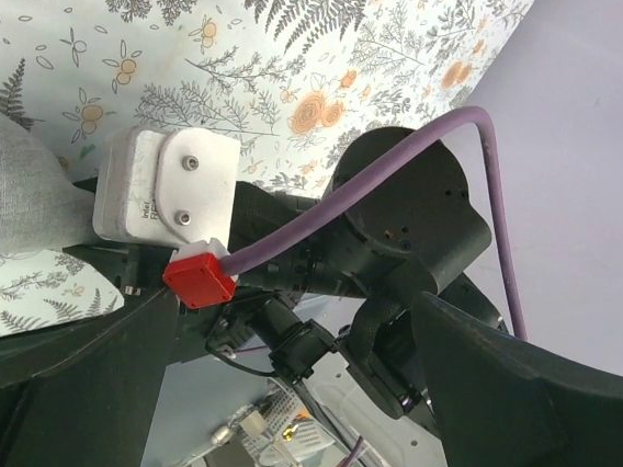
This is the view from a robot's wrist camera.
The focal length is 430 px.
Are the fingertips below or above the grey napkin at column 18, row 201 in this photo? Below.
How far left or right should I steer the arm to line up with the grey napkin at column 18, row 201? 14.1 cm left.
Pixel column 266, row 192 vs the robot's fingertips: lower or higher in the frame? Higher.
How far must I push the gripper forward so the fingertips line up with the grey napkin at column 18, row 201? 7.4 cm.
